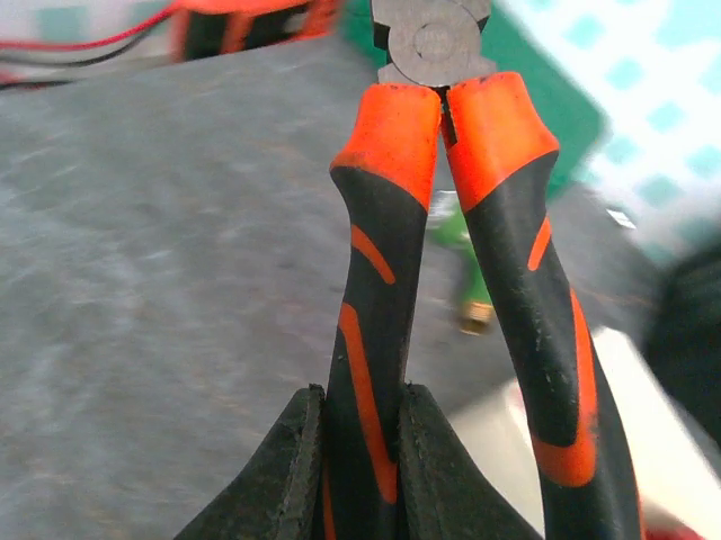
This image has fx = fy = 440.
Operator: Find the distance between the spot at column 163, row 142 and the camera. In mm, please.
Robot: 265 mm
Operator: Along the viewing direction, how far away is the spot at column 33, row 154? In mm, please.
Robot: 226 mm
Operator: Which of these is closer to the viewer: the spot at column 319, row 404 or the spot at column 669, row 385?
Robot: The spot at column 319, row 404
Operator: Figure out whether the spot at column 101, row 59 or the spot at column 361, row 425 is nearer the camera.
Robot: The spot at column 361, row 425
